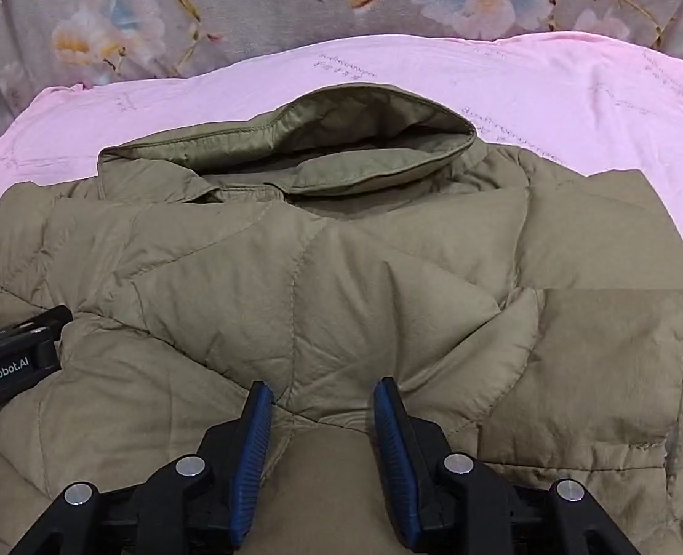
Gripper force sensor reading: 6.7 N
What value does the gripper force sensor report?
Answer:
The gripper force sensor reports 6.7 N.
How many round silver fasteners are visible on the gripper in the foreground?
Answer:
Four fasteners
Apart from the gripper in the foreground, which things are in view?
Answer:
Khaki quilted garment, pink cloth, floral-patterned fabric, black device at the left edge
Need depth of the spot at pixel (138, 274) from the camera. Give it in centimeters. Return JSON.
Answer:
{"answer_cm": 14.3}
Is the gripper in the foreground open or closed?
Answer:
The gripper is open.
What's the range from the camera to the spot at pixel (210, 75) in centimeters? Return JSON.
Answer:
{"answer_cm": 53.7}
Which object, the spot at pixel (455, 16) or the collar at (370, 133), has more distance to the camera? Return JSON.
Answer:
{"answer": "spot at pixel (455, 16)"}
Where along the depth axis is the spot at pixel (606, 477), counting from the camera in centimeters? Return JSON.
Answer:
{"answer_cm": 7.1}
